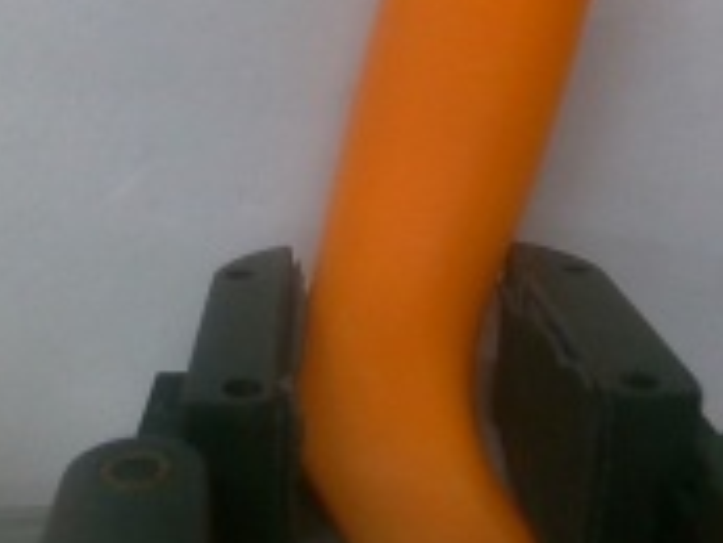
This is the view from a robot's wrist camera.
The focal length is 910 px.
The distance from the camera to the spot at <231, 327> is eight centimetres.
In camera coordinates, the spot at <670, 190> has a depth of twelve centimetres.
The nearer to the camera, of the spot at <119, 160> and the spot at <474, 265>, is the spot at <474, 265>.
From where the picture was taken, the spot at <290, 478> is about seven centimetres away.
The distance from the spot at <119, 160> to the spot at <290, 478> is six centimetres.
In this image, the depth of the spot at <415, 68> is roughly nine centimetres.
